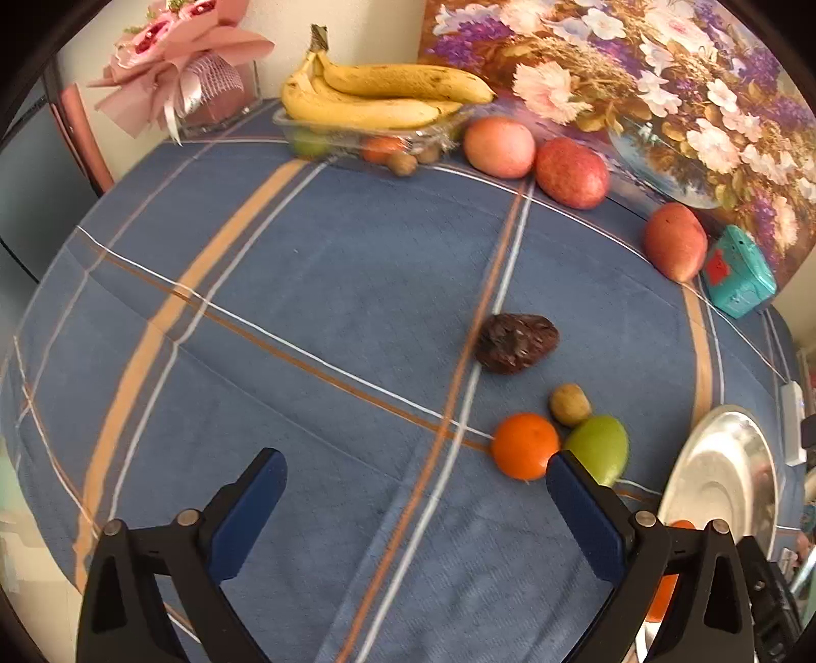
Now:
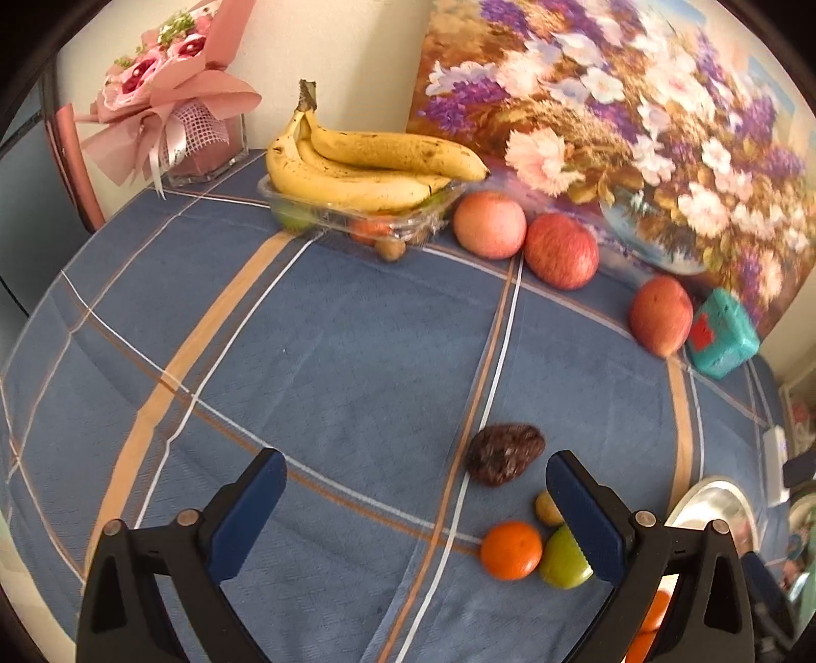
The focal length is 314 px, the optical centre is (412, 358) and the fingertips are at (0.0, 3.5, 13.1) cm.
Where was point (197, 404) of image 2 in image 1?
[208, 307]
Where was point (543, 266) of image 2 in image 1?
[553, 184]
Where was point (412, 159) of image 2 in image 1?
[421, 85]
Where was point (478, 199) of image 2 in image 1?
[487, 124]
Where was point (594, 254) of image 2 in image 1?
[604, 175]
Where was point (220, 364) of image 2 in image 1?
[232, 271]
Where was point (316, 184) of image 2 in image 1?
[330, 110]
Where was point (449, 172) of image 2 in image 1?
[457, 96]
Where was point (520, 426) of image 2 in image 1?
[533, 317]
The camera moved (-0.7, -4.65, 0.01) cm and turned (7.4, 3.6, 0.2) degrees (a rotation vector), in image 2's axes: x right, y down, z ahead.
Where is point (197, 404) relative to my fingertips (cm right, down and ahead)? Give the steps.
Match in image 1: (208, 307)
Lens distortion: too large to triangulate
Depth by eye ≈ 18.8 cm
Right of the camera ≈ -15.7 cm
Down from the camera ≈ 3.4 cm
From the fingertips = (right, down, depth) - fingertips = (-15.7, 3.4, 18.8) - (0.0, 3.5, 13.1) = (-15.7, -0.1, 5.7) cm
Would the fingertips close on that exact spot? no
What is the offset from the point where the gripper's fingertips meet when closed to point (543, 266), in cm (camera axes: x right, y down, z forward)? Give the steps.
Match in image 1: (553, 184)
Lens distortion: too large to triangulate
Depth by eye ≈ 27.4 cm
Right of the camera ≈ 12.6 cm
Down from the camera ≈ -8.8 cm
From the fingertips = (right, down, depth) - fingertips = (12.6, -8.8, 27.4) - (0.0, 3.5, 13.1) = (12.6, -12.3, 14.3) cm
Would the fingertips close on that exact spot? no
